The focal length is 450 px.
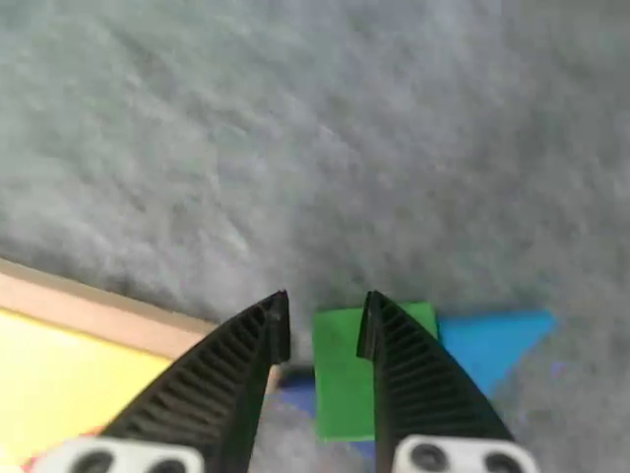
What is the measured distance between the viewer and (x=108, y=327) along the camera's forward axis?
124 millimetres

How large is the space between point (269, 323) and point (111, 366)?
0.167 feet

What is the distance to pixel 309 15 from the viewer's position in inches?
4.54

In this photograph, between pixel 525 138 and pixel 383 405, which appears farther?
pixel 525 138

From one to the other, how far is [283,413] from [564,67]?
12.9cm

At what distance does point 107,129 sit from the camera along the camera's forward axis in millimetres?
120

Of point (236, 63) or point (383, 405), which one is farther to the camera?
point (236, 63)

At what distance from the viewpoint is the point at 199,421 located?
8.2 centimetres

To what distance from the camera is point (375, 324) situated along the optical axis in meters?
0.11

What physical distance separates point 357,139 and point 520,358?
0.08 m

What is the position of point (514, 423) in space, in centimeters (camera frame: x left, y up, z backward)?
(-6.6, -6.2, -14.5)

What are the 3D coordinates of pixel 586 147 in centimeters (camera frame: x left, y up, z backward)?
(-7.7, 2.3, -12.5)

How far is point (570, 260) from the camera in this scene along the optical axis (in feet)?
0.43

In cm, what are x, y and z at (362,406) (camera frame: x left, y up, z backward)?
(-1.4, -4.8, -12.4)

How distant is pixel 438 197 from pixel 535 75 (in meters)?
0.04

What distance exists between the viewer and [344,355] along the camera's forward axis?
125mm

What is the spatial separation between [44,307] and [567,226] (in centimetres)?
14.9

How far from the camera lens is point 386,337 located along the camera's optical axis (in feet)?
0.35

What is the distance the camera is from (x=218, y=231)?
127 mm

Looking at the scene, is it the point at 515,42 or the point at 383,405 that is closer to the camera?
the point at 383,405

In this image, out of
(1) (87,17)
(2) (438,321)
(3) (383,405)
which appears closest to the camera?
(3) (383,405)

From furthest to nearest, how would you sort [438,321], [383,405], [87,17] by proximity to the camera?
1. [438,321]
2. [87,17]
3. [383,405]

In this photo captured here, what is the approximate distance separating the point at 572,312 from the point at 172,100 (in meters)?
0.13
